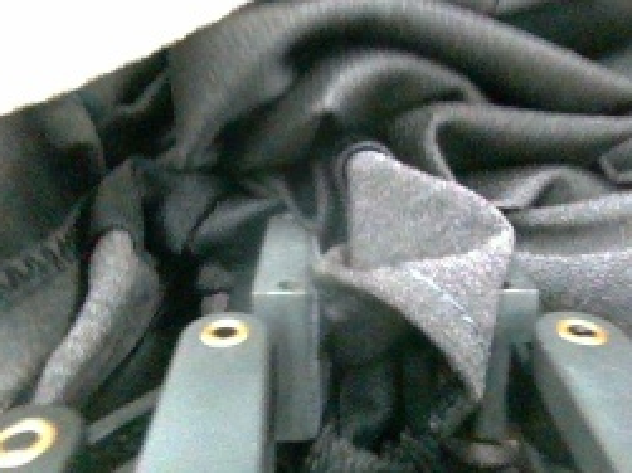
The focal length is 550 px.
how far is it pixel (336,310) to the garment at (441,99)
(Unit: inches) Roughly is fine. approx. 2 in
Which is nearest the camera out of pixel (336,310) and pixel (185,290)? pixel (336,310)
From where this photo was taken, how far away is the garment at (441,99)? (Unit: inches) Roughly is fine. approx. 4 in
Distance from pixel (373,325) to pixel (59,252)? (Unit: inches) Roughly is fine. approx. 2 in
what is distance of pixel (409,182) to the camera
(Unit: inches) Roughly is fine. approx. 3 in
